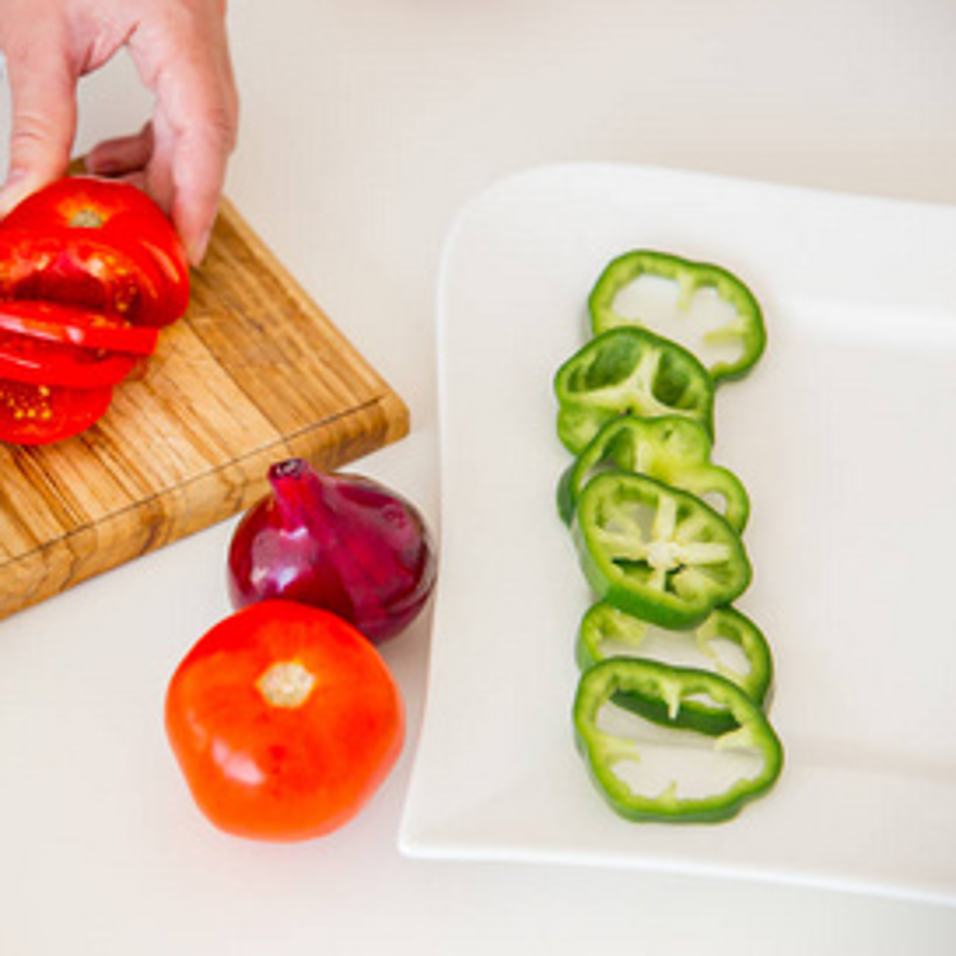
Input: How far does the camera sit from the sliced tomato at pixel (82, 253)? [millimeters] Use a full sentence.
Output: Measured from the camera, the sliced tomato at pixel (82, 253) is 904 mm away.
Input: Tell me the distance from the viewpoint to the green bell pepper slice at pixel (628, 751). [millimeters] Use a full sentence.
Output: From the viewpoint of this photo, the green bell pepper slice at pixel (628, 751) is 788 mm away.
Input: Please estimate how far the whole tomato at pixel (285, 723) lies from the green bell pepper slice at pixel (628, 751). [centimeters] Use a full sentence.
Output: The 3D distance between the whole tomato at pixel (285, 723) and the green bell pepper slice at pixel (628, 751) comes to 11.7 cm.
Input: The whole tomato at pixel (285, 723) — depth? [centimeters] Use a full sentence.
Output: The whole tomato at pixel (285, 723) is at a depth of 75.7 cm.
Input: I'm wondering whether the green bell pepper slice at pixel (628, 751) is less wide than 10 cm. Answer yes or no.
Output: Yes.
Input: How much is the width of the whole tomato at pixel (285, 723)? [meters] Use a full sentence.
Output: Edge to edge, the whole tomato at pixel (285, 723) spans 0.075 m.
